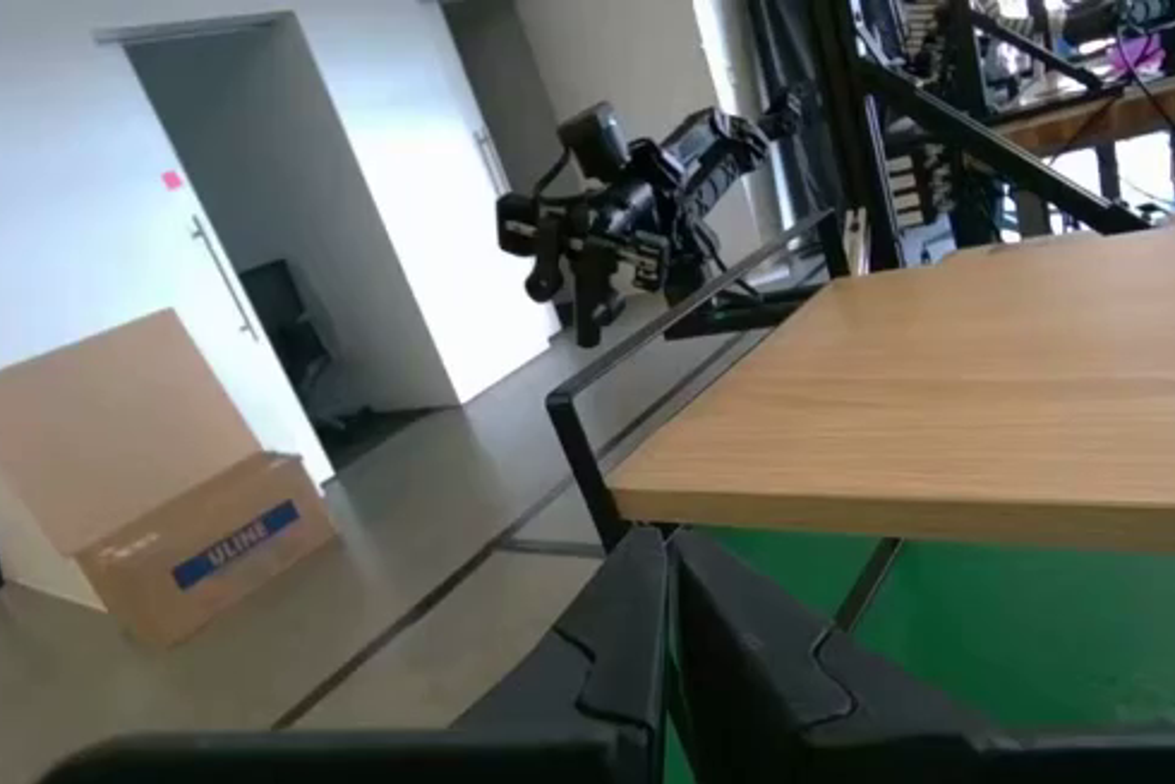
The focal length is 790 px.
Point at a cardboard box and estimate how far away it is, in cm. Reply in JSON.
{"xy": [164, 540], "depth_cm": 279.2}
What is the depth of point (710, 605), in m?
0.085
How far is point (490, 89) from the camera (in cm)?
467.4
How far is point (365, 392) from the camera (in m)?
4.719
